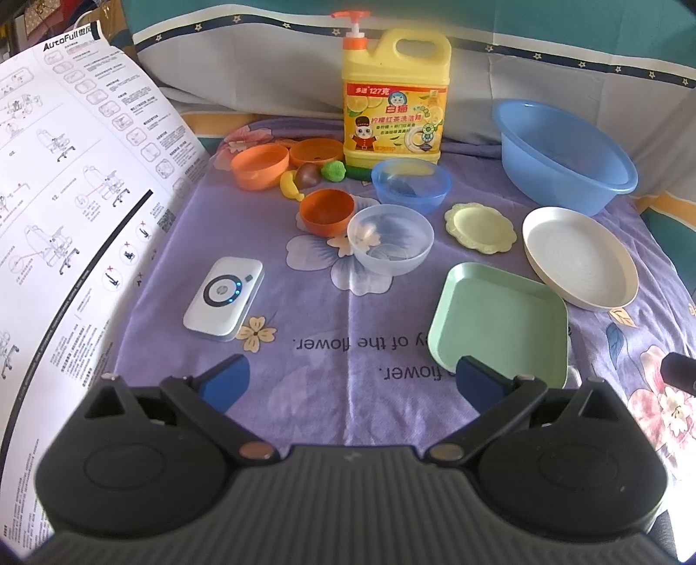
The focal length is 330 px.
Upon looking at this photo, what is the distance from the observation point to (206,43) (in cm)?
43.6

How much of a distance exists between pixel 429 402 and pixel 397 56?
40.7cm

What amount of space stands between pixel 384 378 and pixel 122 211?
421 millimetres

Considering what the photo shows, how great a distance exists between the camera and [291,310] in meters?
0.316

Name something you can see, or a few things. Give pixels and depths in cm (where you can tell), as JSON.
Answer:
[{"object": "small yellow scalloped plate", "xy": [478, 228], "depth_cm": 39.4}, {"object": "green square plate", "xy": [496, 321], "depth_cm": 29.9}, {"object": "yellow detergent jug", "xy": [393, 91], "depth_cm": 37.8}, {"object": "blue bowl", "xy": [411, 185], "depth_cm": 46.1}, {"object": "large blue basin", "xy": [561, 152], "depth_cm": 50.4}, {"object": "clear bowl", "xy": [389, 245]}]

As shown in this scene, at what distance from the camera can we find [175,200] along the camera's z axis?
481 mm

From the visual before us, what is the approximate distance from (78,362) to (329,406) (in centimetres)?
29.6

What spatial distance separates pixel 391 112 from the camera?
0.403 meters

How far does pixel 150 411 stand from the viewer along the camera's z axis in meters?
0.078

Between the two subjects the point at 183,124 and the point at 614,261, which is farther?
the point at 183,124

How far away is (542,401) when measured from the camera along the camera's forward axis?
0.079 m

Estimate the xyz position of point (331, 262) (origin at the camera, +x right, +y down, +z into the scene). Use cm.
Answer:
(-2.0, -1.7, 35.8)

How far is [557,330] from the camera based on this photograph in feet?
0.927

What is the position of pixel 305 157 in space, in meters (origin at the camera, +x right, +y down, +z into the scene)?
(-0.073, -0.196, 0.499)

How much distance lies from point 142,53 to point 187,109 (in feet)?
0.590

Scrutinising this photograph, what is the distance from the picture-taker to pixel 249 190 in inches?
17.93

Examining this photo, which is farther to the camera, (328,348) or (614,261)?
(614,261)
